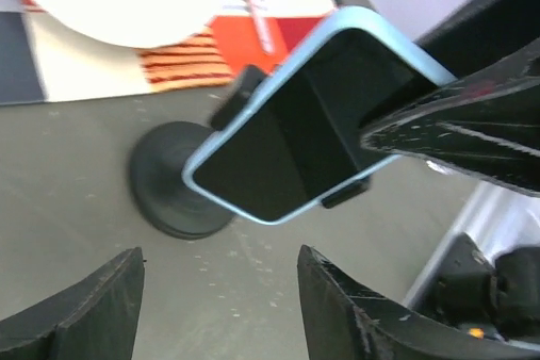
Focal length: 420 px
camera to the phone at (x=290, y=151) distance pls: 23.1 cm
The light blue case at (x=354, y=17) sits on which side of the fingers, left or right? Right
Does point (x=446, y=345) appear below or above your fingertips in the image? Below
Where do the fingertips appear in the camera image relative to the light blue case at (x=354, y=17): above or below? Below
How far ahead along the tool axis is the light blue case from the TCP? 7.9 cm
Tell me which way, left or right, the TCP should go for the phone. Right
